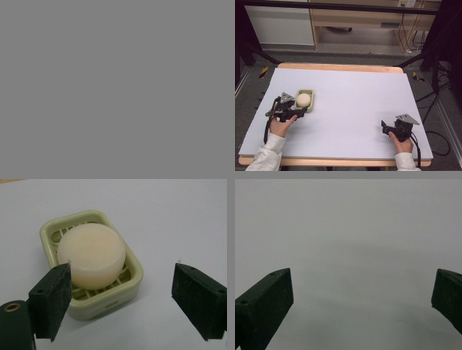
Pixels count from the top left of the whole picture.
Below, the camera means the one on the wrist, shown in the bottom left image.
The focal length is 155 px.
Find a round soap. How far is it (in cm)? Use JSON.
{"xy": [92, 255], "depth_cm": 14.1}
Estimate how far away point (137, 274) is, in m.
0.150
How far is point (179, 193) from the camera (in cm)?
28.9
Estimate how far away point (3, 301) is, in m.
0.163
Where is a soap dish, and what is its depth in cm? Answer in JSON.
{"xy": [133, 282], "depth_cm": 14.5}
